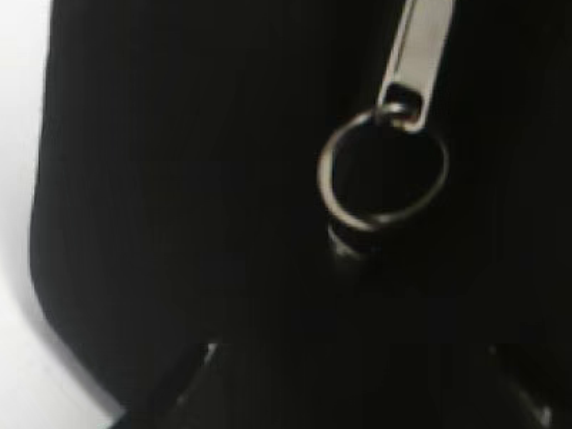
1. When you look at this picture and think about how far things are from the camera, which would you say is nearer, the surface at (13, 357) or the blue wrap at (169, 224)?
I can't tell, because I don't see any blue wrap.
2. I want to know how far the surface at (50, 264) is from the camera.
approx. 16.0 cm
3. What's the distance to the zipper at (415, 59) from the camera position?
approx. 11.3 cm
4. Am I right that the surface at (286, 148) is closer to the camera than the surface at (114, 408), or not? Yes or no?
yes
